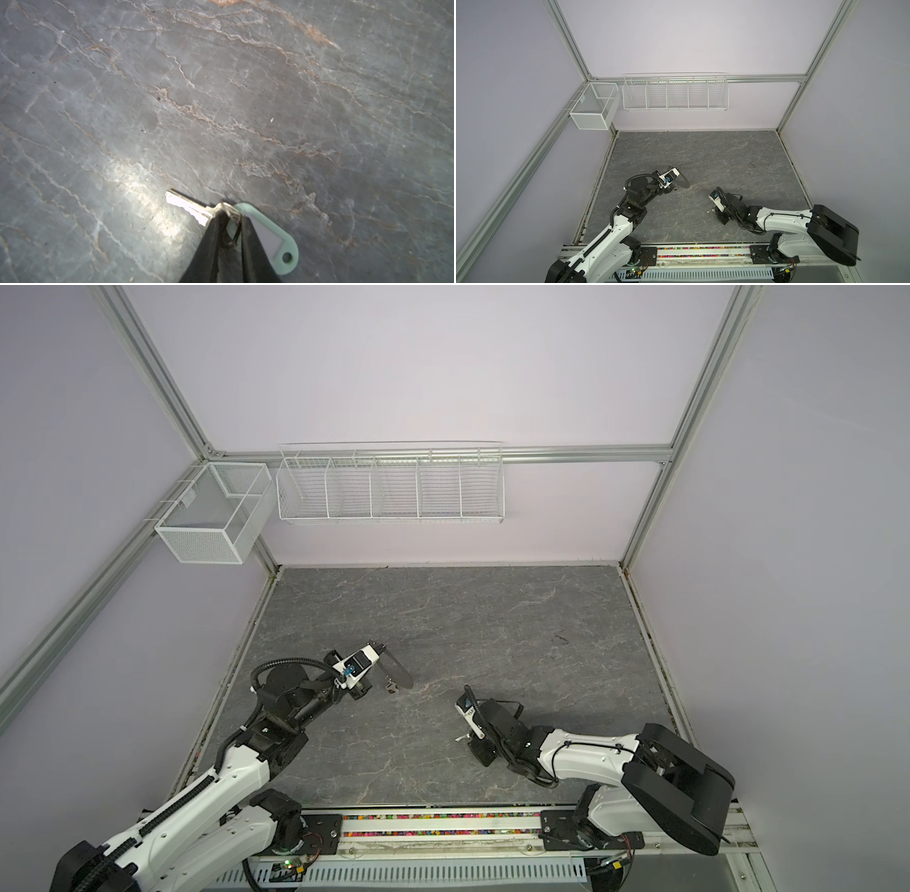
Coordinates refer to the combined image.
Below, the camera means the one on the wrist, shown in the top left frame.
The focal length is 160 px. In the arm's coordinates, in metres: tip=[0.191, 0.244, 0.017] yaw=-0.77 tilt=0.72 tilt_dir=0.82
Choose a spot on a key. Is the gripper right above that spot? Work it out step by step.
Key: at (187, 205)
Spot straight below the gripper: (227, 224)
Error right in the image ≈ -0.025 m
Error up in the image ≈ 0.010 m
Image right, in the arm's axes = (cos(yaw), sin(yaw)) = (cos(-0.77), sin(-0.77)) = (0.718, -0.696)
Image up, in the arm's axes = (-sin(yaw), cos(yaw)) = (0.696, 0.718)
Move = error right × image right + error up × image up = -0.025 × (0.718, -0.696) + 0.010 × (0.696, 0.718) = (-0.011, 0.025) m
Goal = tip + move = (0.191, 0.244) + (-0.011, 0.025) = (0.180, 0.269) m
Length of the move = √((-0.011)² + 0.025²) = 0.027 m
Lined up (within 0.02 m)? 0.027 ≥ 0.02, so no
